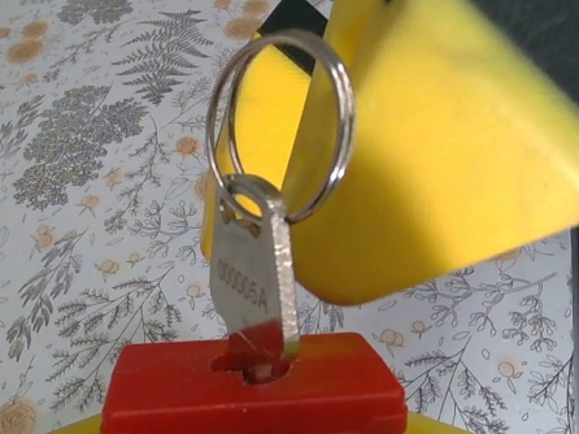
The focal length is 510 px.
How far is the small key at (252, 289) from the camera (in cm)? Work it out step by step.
True size ≈ 2.8 cm
Opposite edges: (242, 174), (261, 381)
Size in pixels = √((261 - 242)² + (381 - 174)²) = 208 px
Distance from the camera = focal length · true size / size in pixels = 510 · 2.8 / 208 = 6.9 cm
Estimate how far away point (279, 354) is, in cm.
6.2
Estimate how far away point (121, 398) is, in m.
0.064
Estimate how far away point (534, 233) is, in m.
0.054
